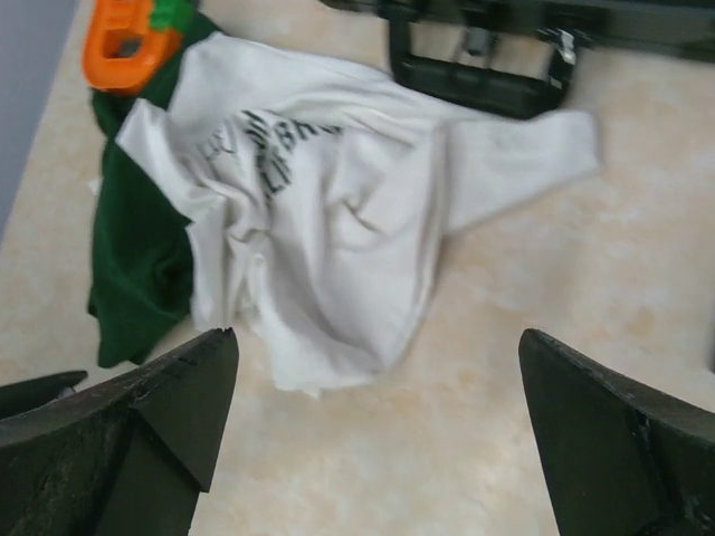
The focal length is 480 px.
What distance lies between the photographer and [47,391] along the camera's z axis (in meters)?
0.24

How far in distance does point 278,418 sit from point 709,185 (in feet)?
1.10

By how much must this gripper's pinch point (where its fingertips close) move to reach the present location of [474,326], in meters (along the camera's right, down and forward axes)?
(0.074, 0.018, 0.173)

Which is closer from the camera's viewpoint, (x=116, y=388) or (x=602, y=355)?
(x=116, y=388)

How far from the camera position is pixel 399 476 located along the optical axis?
0.33 m

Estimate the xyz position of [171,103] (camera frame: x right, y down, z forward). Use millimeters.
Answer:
(-168, -150, 449)

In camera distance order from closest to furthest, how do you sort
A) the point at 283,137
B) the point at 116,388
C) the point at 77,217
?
the point at 116,388
the point at 283,137
the point at 77,217

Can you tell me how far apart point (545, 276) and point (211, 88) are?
32.5 centimetres

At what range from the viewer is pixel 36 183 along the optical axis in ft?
1.93

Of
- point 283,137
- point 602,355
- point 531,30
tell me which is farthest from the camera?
point 283,137

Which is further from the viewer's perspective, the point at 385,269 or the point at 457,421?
the point at 385,269

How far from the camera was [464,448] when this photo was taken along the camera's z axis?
31.3 cm

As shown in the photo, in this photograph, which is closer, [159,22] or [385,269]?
[385,269]

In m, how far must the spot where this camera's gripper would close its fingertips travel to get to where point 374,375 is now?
0.19

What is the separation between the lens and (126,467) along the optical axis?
88 mm

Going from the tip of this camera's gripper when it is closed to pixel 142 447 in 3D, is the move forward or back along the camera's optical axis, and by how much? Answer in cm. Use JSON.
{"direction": "back", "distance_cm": 5.5}

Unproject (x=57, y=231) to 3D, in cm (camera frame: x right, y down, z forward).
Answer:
(-33.2, -4.0, 55.4)

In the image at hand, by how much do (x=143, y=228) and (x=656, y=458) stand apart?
0.38 metres

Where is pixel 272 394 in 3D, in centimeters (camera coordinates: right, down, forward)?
(-6.7, 10.1, 39.0)

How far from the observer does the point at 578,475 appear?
10.0 centimetres

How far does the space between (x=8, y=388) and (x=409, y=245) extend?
0.23 m

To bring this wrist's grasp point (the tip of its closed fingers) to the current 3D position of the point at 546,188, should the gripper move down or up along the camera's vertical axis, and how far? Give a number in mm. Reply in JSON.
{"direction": "up", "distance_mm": 73}

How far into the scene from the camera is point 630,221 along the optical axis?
0.29 meters

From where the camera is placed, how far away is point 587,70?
0.31 metres

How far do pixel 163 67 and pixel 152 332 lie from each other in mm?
247

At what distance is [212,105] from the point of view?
17.27 inches
